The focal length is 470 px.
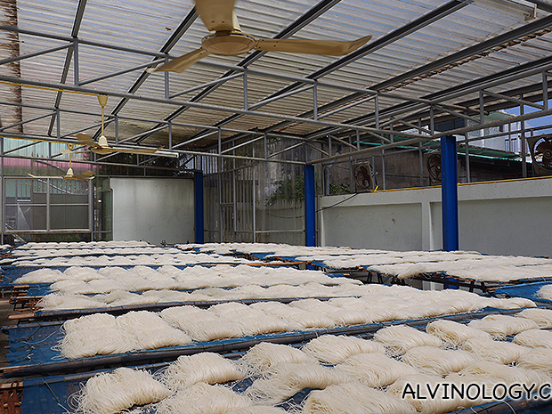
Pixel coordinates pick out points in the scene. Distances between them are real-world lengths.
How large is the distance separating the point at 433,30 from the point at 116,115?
7.03 m

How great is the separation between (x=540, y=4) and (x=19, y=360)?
4871 millimetres

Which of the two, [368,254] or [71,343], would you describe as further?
[368,254]

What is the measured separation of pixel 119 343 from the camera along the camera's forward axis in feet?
7.93

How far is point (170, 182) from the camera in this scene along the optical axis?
622 inches

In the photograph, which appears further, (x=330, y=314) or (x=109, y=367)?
(x=330, y=314)

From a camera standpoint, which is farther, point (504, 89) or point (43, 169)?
point (43, 169)

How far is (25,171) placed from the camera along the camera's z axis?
43.5 feet

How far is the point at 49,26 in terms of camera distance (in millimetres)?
5904

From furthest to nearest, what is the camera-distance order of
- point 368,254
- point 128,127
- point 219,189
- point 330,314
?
point 219,189
point 128,127
point 368,254
point 330,314

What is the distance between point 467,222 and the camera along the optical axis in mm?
10213

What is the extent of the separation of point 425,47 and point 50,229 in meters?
11.4

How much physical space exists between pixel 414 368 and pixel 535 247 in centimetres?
784

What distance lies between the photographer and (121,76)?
798 centimetres

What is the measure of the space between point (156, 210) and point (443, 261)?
10.8 meters

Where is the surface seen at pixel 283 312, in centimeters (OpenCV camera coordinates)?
(5, 72, 323)

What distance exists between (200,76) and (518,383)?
23.3 feet

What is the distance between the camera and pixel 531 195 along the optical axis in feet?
28.9

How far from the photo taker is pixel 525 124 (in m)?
10.7

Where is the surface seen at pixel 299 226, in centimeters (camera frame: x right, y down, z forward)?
(66, 56, 1357)

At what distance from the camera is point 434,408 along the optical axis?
5.89 feet

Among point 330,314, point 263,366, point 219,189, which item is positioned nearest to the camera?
point 263,366

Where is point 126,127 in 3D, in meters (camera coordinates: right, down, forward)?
(-4.03, -2.14, 12.53)
